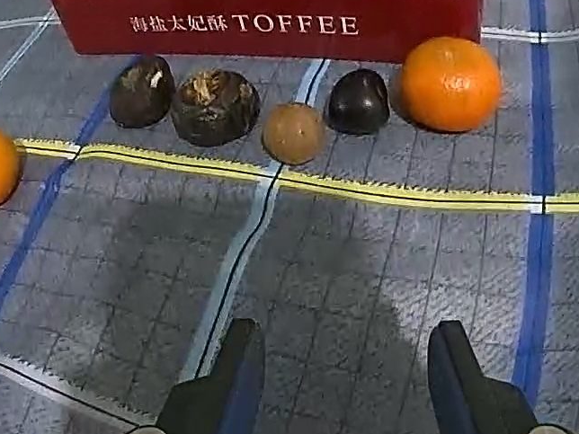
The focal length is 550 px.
<question>Give your best guess for how wide the orange at (449, 85) is.
Options: 7.1 cm | 4.0 cm</question>
<answer>4.0 cm</answer>
<question>Give your best guess for how wide the dark fruit at (215, 106) is.
Options: 3.7 cm | 7.1 cm</question>
<answer>3.7 cm</answer>
<question>I want to know how far the dark fruit at (215, 106) is from the camera.
Options: 41.2 cm | 22.0 cm</question>
<answer>22.0 cm</answer>
